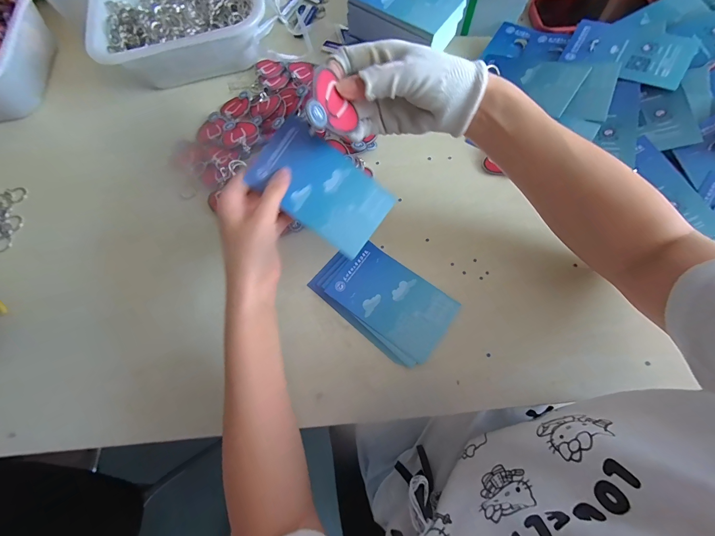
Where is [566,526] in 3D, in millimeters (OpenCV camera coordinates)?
(130, 161, 192)

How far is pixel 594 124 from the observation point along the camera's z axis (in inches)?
14.86

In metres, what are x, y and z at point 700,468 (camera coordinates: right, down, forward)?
(0.190, 0.111, 0.170)

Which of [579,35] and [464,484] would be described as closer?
[464,484]

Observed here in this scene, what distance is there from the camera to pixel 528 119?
0.264 metres

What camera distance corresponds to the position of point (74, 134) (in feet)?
1.609

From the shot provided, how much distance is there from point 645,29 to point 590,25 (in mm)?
63

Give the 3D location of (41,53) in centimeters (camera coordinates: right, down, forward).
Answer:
(-50.6, -34.3, 49.3)

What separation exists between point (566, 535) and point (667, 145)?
1.385 ft

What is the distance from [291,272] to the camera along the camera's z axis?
0.364 m

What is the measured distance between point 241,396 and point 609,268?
14.02 inches

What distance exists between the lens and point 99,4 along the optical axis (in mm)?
464

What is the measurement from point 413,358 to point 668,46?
499mm

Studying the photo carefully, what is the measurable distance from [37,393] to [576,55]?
75.9 centimetres

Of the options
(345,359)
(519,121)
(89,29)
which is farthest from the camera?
(89,29)

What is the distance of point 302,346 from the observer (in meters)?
0.341

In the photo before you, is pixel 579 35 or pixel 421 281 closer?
pixel 421 281

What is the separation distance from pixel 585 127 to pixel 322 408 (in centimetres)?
45.2

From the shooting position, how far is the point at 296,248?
1.206 feet

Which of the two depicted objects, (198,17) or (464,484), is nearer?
(464,484)

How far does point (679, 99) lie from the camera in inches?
14.37

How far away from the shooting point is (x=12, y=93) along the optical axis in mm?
458

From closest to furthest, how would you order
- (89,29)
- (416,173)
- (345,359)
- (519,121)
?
(519,121) < (345,359) < (416,173) < (89,29)
